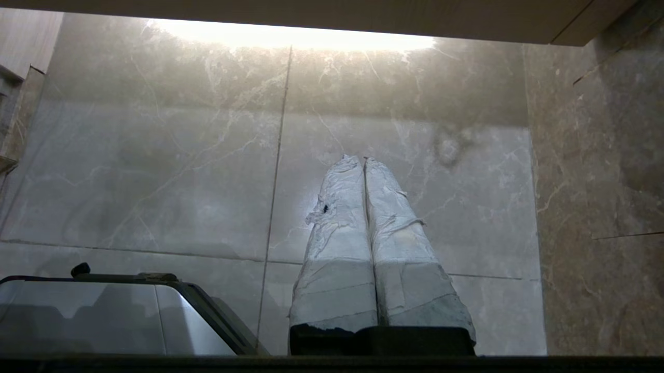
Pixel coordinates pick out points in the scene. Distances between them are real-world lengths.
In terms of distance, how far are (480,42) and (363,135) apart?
394 mm

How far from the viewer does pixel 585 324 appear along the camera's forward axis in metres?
0.576

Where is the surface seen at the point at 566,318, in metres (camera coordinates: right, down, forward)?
(0.440, 0.247, 0.627)

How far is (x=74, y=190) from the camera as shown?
738 millimetres

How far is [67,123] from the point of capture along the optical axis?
0.778 m

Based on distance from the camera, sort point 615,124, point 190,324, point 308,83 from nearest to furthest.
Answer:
point 190,324, point 615,124, point 308,83

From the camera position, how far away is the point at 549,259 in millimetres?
684

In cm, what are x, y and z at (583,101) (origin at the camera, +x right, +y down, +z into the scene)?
(46.1, -15.9, 61.0)

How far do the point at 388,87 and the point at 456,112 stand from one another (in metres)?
0.171

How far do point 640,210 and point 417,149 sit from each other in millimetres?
398

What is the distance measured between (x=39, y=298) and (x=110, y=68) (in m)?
0.591

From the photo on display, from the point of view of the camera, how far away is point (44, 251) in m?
0.705

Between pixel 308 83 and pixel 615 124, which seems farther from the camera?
pixel 308 83

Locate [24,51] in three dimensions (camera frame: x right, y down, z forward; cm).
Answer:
(-68.9, -30.6, 74.6)

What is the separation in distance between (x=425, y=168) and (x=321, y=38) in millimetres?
414

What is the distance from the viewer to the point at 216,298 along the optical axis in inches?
26.78

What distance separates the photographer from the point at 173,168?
752 millimetres

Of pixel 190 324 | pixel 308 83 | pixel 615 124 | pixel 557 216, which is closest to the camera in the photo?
pixel 190 324

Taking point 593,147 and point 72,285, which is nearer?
point 72,285

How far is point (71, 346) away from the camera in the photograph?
43.5 cm

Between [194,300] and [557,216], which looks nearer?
[194,300]

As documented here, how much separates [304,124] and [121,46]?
1.654ft

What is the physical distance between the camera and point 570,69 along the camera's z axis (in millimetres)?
647
